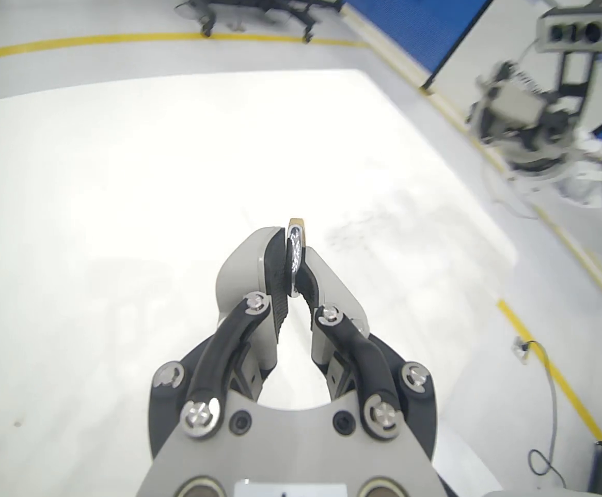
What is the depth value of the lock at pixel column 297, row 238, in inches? About 5.2 in
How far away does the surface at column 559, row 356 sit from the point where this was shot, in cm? About 150.5 cm
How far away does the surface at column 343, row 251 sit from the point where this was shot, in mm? About 334 mm
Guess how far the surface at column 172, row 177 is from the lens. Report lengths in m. About 0.292 m
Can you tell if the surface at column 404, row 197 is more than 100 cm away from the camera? Nope
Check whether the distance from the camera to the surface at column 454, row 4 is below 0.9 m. Nope
